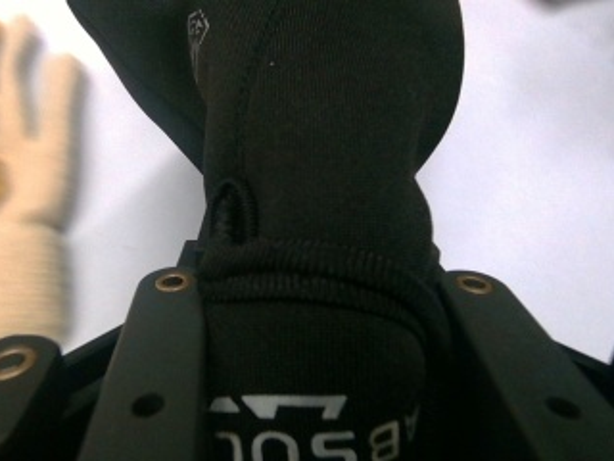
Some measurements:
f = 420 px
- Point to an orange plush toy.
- Not in the image
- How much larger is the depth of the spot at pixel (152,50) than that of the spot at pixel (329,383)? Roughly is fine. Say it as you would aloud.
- Four centimetres
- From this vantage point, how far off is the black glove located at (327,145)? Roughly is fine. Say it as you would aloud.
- Eight centimetres
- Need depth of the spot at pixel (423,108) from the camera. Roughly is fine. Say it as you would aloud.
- Nine centimetres
